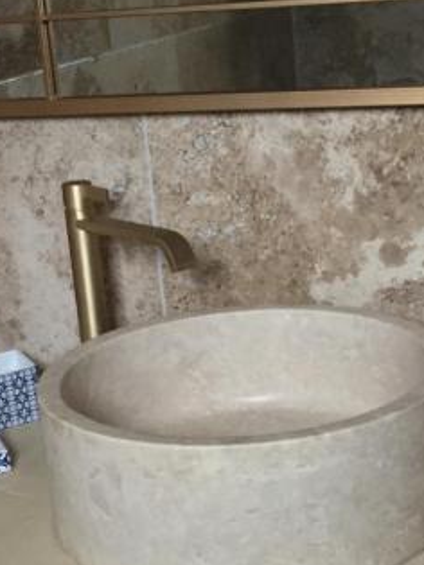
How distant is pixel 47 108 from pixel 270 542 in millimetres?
658

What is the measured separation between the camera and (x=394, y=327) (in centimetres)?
116

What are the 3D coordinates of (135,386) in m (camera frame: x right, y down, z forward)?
(-0.08, 0.11, 1.23)

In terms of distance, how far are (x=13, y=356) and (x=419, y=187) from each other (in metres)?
0.56

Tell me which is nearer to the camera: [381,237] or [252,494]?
[252,494]

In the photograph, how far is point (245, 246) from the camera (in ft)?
4.32

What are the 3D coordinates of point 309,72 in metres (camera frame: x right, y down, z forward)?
(0.11, -0.23, 1.24)

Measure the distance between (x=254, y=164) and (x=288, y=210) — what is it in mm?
66

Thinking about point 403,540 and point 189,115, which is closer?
point 403,540

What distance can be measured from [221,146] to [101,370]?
299 millimetres

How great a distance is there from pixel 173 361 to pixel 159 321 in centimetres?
5

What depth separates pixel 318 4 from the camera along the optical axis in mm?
1227

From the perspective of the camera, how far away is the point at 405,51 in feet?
3.96

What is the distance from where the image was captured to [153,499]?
3.04 ft

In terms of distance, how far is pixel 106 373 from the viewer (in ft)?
3.92

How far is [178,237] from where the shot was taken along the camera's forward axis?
1176 mm

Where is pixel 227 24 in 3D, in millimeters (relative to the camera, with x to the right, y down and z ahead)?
(18, -289, 1280)

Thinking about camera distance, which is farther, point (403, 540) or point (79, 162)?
point (79, 162)

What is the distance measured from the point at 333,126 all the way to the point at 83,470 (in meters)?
0.49

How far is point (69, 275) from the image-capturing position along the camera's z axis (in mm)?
1428

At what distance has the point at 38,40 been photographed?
1.36 metres
